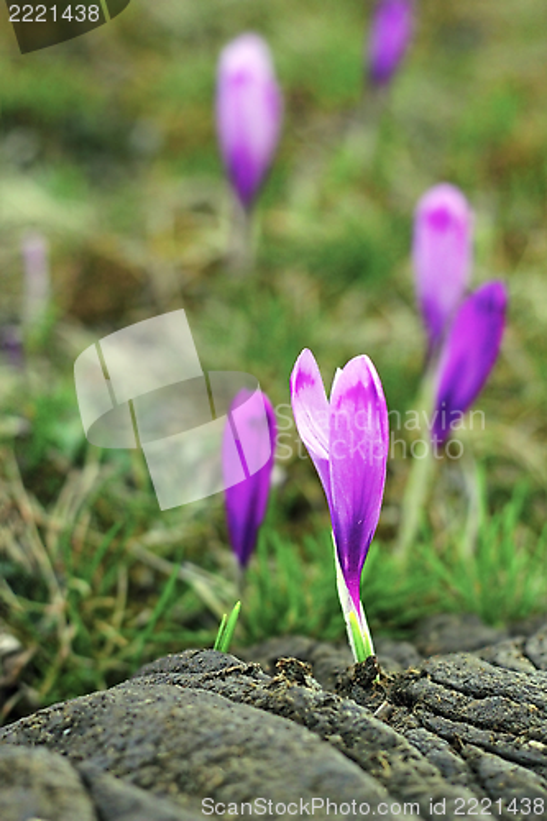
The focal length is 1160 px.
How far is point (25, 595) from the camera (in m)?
0.449
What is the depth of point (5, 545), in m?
0.453
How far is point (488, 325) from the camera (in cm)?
40.6
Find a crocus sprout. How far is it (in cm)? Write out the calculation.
Pixel: (347, 468)
Edges: (337, 373), (363, 659)
Size in the image = sqrt((363 - 337)^2 + (659 - 373)^2) = 287 px
Real size ≈ 7.6 cm
Depth = focal length * real size / size in the image = 1160 * 7.6 / 287 = 30.7 cm
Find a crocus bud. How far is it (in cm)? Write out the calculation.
Pixel: (248, 463)
Edges: (242, 568), (253, 393)
Size in the image = sqrt((253 - 242)^2 + (568 - 393)^2) = 175 px
Real size ≈ 5.7 cm
Depth = focal length * real size / size in the image = 1160 * 5.7 / 175 = 37.8 cm
